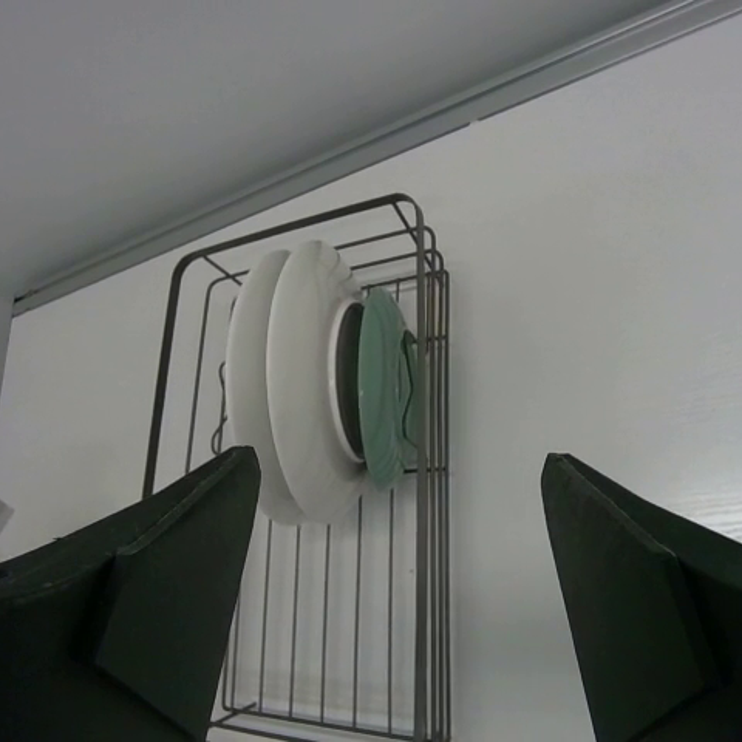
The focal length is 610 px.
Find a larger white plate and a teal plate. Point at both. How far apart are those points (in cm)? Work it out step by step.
Larger white plate: at (314, 289), depth ~ 39.1 cm
Teal plate: at (387, 347), depth ~ 40.9 cm
Offset across the image ~ 5.8 cm
Depth offset = 40.9 - 39.1 = 1.8 cm
Total distance = sqrt(offset across the image**2 + depth offset**2) = sqrt(5.8**2 + 1.8**2) = 6.1 cm
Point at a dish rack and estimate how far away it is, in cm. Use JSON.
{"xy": [339, 642], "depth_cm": 49.1}
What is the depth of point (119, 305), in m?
0.760
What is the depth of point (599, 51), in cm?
53.6
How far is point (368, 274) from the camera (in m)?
0.581
